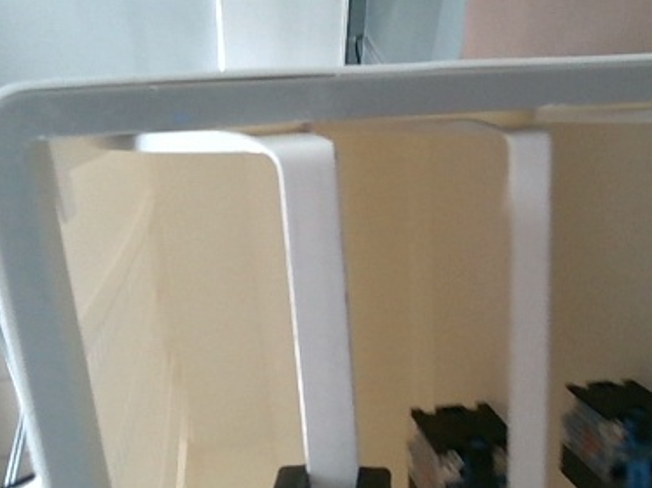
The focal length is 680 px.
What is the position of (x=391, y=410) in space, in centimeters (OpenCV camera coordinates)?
(2.8, 7.1, 28.4)

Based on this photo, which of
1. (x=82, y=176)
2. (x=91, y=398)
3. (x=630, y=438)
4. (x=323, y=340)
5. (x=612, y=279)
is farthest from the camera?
(x=612, y=279)

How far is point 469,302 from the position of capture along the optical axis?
22.7 cm

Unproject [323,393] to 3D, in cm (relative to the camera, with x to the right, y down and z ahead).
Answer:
(0.0, 3.4, 15.3)

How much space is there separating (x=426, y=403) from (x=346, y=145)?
11.4 cm

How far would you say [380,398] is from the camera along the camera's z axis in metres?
0.283

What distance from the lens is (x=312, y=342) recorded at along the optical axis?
0.498ft

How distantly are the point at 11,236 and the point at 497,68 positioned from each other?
12.2 centimetres

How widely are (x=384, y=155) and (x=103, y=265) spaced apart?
10.7cm

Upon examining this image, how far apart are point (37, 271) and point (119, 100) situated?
0.146 ft

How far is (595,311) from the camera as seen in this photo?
0.841ft

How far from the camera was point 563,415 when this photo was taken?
256 millimetres

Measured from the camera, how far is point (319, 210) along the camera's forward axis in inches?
5.83

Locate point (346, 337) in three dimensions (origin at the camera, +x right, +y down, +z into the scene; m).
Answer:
(0.005, 0.021, 0.150)

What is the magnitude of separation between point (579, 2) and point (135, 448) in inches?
15.18

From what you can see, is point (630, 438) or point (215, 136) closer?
point (215, 136)

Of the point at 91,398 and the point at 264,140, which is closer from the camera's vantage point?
the point at 264,140

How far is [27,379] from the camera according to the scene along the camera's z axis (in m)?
0.166

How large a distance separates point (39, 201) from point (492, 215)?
0.122 metres

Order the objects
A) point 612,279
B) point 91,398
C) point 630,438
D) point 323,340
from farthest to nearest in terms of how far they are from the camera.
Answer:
point 612,279, point 630,438, point 91,398, point 323,340

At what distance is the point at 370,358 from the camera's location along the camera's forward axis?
0.281 metres

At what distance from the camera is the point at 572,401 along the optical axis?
9.87 inches

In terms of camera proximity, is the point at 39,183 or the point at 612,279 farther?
the point at 612,279
